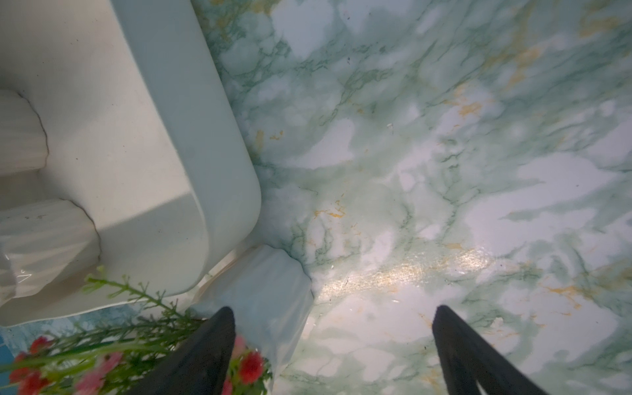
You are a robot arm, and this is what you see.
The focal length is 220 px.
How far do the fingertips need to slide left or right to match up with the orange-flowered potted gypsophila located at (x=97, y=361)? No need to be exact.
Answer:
left by 101 millimetres
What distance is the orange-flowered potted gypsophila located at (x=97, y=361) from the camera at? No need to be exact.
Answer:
approximately 96 millimetres
